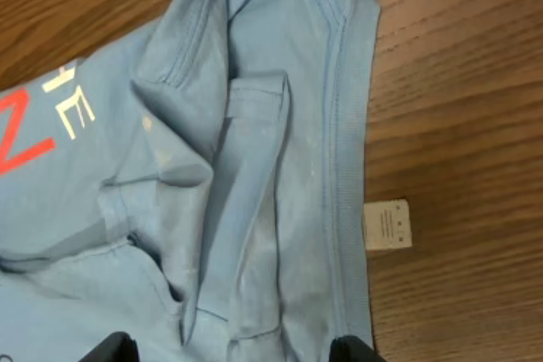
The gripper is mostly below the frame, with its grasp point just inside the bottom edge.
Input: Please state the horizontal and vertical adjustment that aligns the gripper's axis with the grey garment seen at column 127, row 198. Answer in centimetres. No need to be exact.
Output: left by 6cm, down by 5cm
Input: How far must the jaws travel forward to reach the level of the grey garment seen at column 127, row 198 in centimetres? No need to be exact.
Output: 18cm
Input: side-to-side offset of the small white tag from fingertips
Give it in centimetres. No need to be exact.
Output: right by 8cm
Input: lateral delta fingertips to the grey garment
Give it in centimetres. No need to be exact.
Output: left by 6cm
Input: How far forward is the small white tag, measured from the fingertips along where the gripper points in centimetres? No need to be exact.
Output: 15cm
